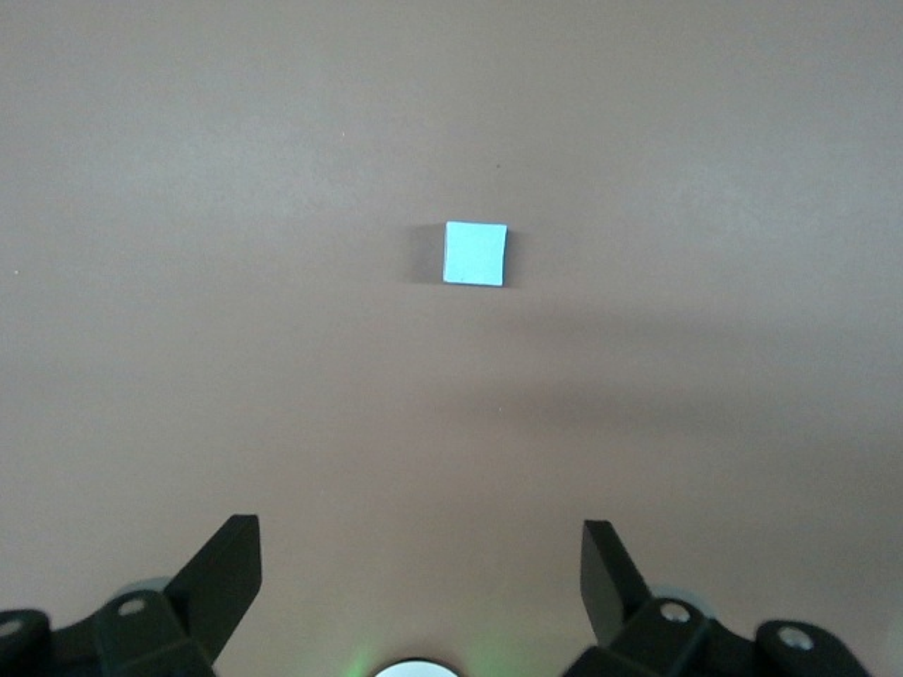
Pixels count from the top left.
1. The blue block: lateral and vertical shift needed to align the TCP?
right: 1.1 inches, up: 5.0 inches
2. How far should I advance the hand so its fingertips are level with the blue block?
about 15.6 inches
